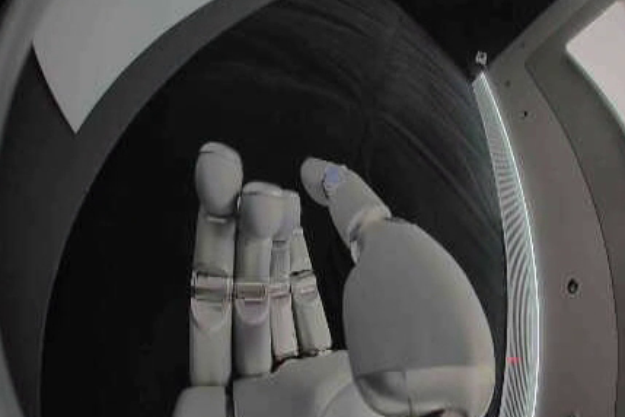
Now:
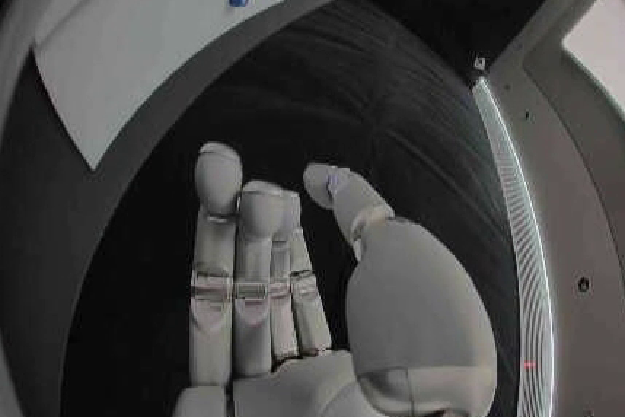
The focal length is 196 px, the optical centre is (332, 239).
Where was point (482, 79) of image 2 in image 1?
[483, 73]
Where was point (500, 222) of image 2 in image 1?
[493, 218]
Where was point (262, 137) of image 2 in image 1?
[254, 114]
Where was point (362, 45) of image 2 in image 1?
[362, 28]
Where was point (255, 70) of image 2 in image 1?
[250, 46]
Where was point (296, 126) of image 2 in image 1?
[289, 103]
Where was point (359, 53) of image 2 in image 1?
[358, 35]
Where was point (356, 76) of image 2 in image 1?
[354, 58]
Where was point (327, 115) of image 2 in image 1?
[322, 95]
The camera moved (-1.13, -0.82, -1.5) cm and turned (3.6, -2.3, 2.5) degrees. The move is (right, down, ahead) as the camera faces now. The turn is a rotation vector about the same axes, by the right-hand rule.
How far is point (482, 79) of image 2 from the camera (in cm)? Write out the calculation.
Match in image 1: (483, 73)
Lens distortion: too large to triangulate
Depth ≈ 228.9 cm
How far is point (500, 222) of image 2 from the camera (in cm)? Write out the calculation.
Match in image 1: (493, 218)
Lens distortion: too large to triangulate
Depth ≈ 132.4 cm
